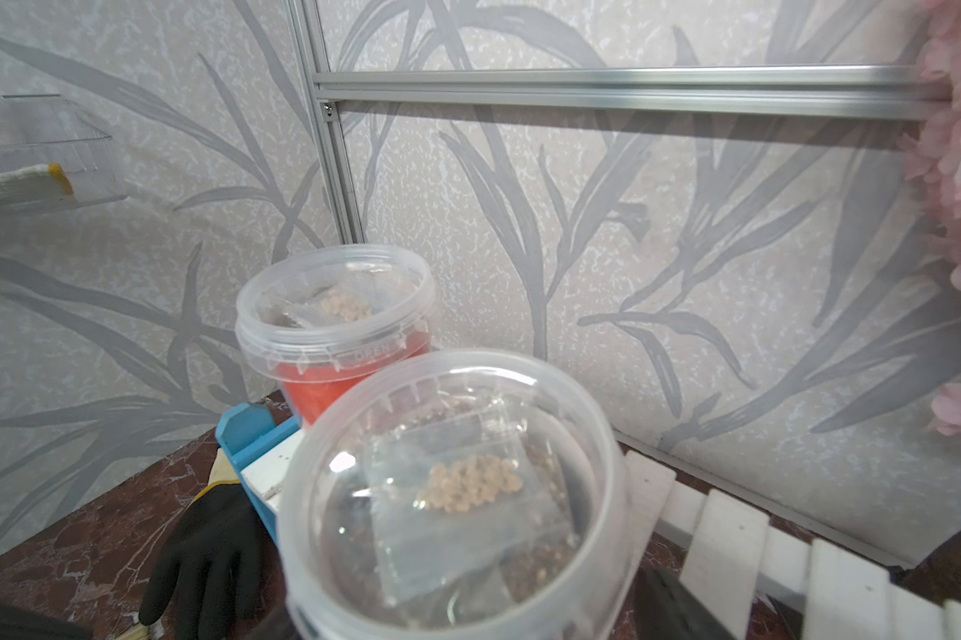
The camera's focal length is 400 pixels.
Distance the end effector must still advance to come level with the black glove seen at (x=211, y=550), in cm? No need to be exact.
22 cm
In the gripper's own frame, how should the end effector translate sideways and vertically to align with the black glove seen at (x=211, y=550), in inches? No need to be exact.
left: 11 in, down: 10 in
